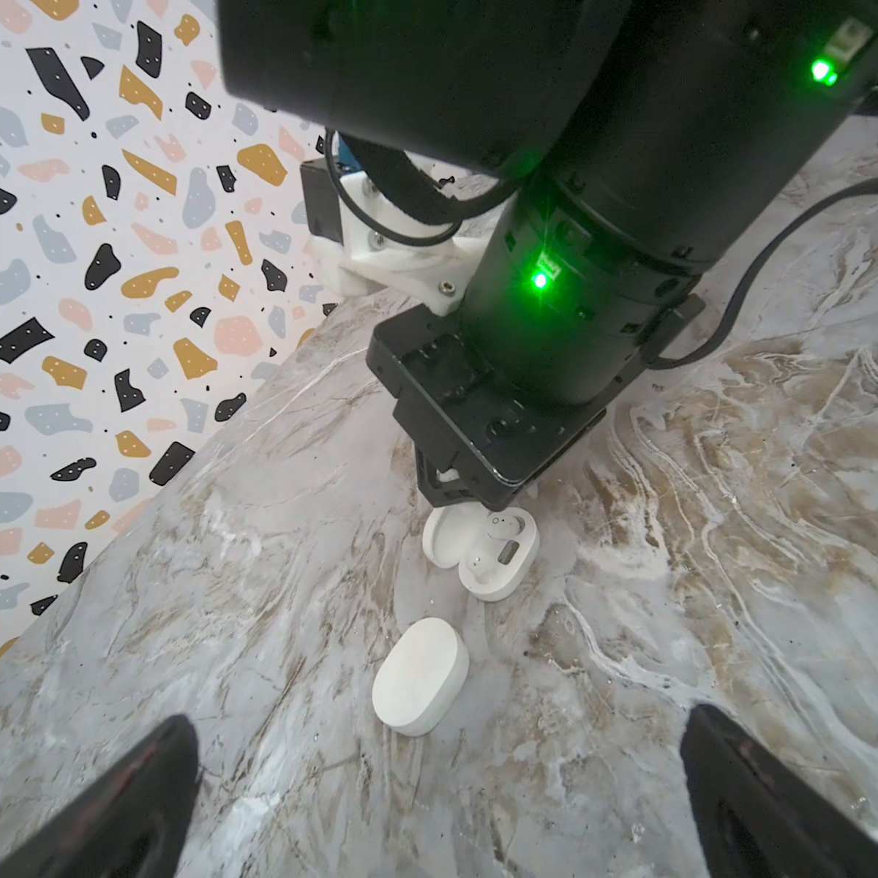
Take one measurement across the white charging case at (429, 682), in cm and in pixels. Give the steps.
Physical size ≈ 4.4 cm
Opposite edges: (388, 655), (454, 698)
Apparent size = √((454 - 388)² + (698 - 655)²) = 79 px
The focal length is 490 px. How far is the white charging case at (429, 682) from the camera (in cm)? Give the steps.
Distance from the camera = focal length × physical size / apparent size = 490 × 4.4 / 79 = 27.3 cm
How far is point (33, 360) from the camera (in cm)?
51.6
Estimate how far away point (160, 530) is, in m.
0.543
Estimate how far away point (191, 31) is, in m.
0.548
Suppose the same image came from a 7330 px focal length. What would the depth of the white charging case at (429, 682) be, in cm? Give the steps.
Distance from the camera = focal length × physical size / apparent size = 7330 × 4.4 / 79 = 408.3 cm
